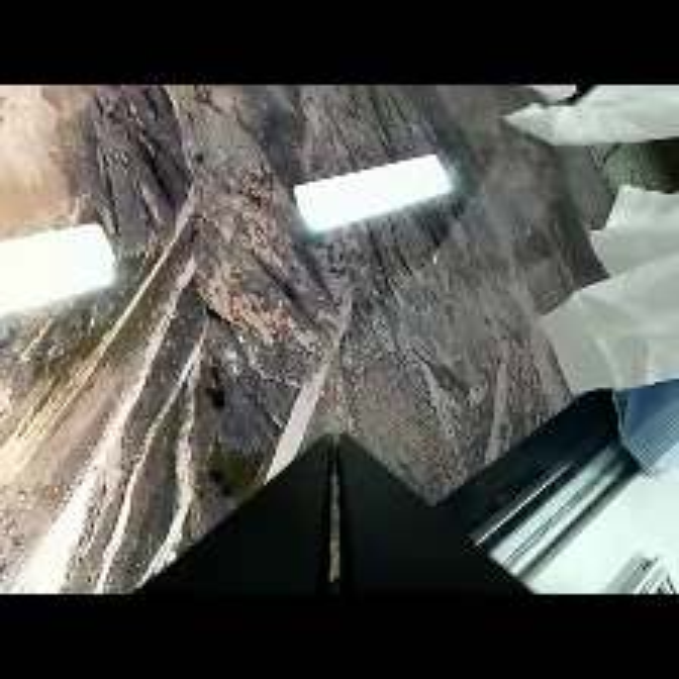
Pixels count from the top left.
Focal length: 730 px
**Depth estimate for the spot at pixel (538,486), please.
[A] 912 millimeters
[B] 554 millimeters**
B

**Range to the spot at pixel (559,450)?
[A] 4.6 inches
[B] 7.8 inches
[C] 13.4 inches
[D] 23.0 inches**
D

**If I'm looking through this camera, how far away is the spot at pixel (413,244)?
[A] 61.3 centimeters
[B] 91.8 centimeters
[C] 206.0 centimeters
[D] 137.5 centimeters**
A

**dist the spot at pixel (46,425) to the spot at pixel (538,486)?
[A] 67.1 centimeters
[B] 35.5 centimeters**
B

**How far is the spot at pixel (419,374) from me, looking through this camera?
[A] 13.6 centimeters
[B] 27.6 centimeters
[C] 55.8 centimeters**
C

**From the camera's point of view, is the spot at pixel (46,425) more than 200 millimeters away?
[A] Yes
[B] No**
A

